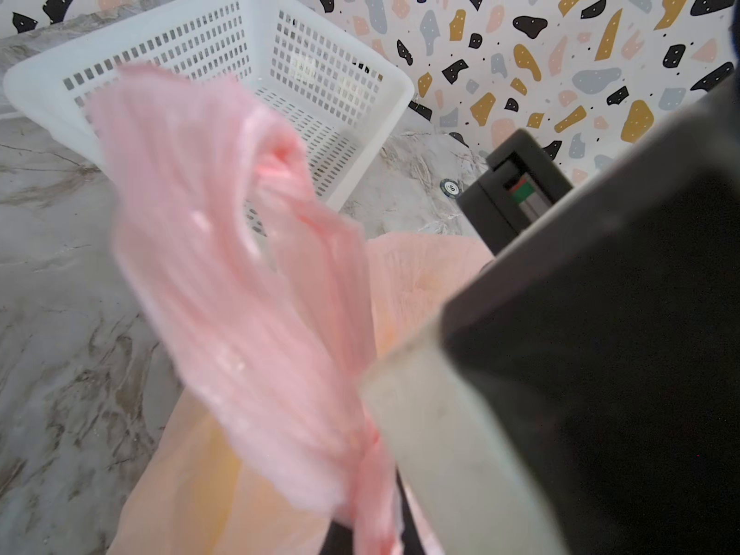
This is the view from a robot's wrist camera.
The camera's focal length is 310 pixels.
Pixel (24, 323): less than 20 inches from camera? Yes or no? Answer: yes
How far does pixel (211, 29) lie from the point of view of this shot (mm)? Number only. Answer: 392
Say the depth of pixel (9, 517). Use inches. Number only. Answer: 8.1
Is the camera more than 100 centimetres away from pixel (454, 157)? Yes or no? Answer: no
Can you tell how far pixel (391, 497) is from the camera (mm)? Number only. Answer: 71
